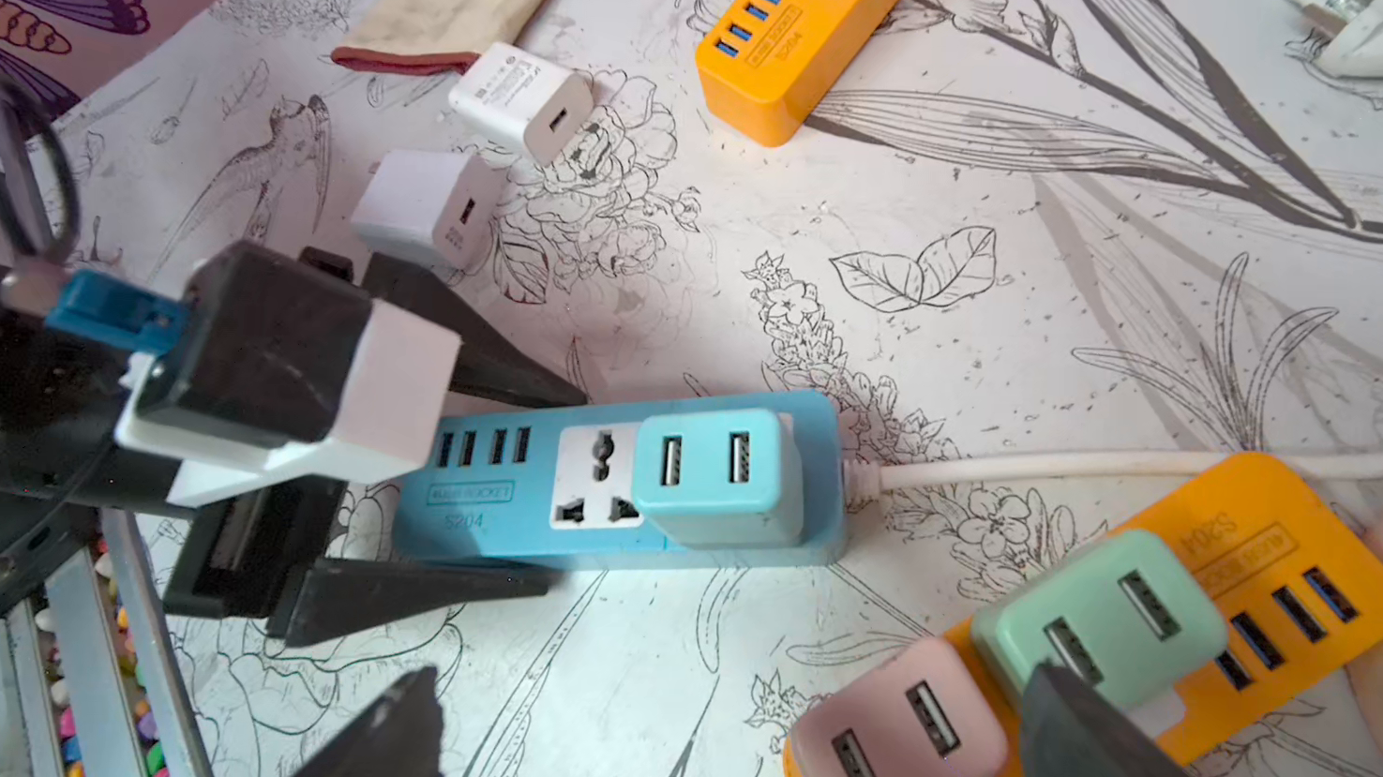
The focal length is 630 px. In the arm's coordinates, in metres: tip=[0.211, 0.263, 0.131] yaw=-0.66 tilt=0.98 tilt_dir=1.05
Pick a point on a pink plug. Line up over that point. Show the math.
Pink plug: at (898, 741)
Going straight down, the gripper lands at: (780, 714)
Gap right in the image: about 0.024 m
Gap up in the image: about -0.004 m
Image right, in the arm's axes = (cos(yaw), sin(yaw)) = (cos(-0.66), sin(-0.66)) = (0.790, -0.613)
Image up, in the arm's axes = (-sin(yaw), cos(yaw)) = (0.613, 0.790)
Move = gap right * image right + gap up * image up = 0.024 * (0.790, -0.613) + (-0.004) * (0.613, 0.790) = (0.017, -0.018) m
Target = tip + move = (0.211, 0.263) + (0.017, -0.018) = (0.228, 0.245) m
Length of the move = sqrt(0.017^2 + (-0.018)^2) = 0.025 m
Lined up to begin with (within 0.02 m)? 0.025 >= 0.02, so no
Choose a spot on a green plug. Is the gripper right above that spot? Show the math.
Green plug: at (1104, 624)
Going straight down, the gripper lands at: (780, 714)
Gap right in the image: about 0.068 m
Gap up in the image: about 0.016 m
Image right, in the arm's axes = (cos(yaw), sin(yaw)) = (cos(-0.66), sin(-0.66)) = (0.790, -0.613)
Image up, in the arm's axes = (-sin(yaw), cos(yaw)) = (0.613, 0.790)
Move = gap right * image right + gap up * image up = 0.068 * (0.790, -0.613) + 0.016 * (0.613, 0.790) = (0.064, -0.029) m
Target = tip + move = (0.211, 0.263) + (0.064, -0.029) = (0.275, 0.234) m
Length of the move = sqrt(0.064^2 + (-0.029)^2) = 0.070 m
Lined up (within 0.02 m)? 0.070 >= 0.02, so no
